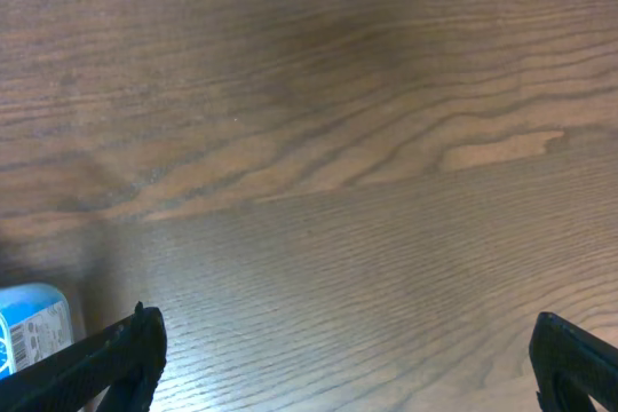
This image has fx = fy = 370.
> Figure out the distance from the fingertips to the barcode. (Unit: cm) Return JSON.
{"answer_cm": 20.4}
